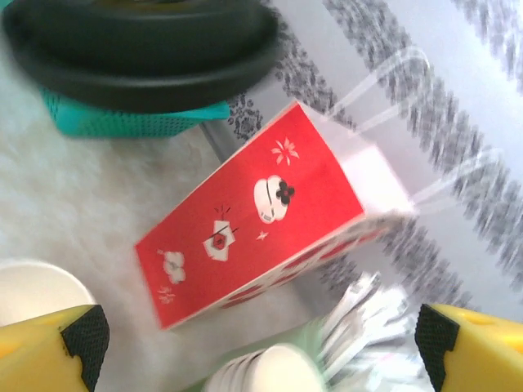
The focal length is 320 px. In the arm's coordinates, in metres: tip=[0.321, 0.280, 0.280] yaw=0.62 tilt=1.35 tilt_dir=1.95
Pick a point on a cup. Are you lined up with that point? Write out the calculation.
Cup: pixel (37, 289)
Where the gripper would land if lowered vertically: below the image
Error right in the image ≈ -0.029 m
Error up in the image ≈ 0.075 m
Image right, in the arm's axes = (cos(yaw), sin(yaw)) = (cos(0.62), sin(0.62)) = (0.814, 0.581)
Image up, in the arm's axes = (-sin(yaw), cos(yaw)) = (-0.581, 0.814)
Move = error right · image right + error up · image up = -0.029 · (0.814, 0.581) + 0.075 · (-0.581, 0.814) = (-0.067, 0.044) m
New position = tip + move = (0.321, 0.280) + (-0.067, 0.044) = (0.254, 0.324) m
Distance to move = √((-0.067)² + 0.044²) = 0.080 m
Lined up (within 0.02 m)? 0.080 ≥ 0.02, so no
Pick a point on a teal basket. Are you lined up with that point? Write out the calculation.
Teal basket: pixel (77, 120)
Where the gripper would land if lowered vertically: below the image
Error right in the image ≈ -0.073 m
Error up in the image ≈ 0.288 m
Image right, in the arm's axes = (cos(yaw), sin(yaw)) = (cos(0.62), sin(0.62)) = (0.814, 0.581)
Image up, in the arm's axes = (-sin(yaw), cos(yaw)) = (-0.581, 0.814)
Move = error right · image right + error up · image up = -0.073 · (0.814, 0.581) + 0.288 · (-0.581, 0.814) = (-0.227, 0.192) m
New position = tip + move = (0.321, 0.280) + (-0.227, 0.192) = (0.094, 0.472) m
Distance to move = √((-0.227)² + 0.192²) = 0.297 m
Lined up (within 0.02 m)? 0.297 ≥ 0.02, so no
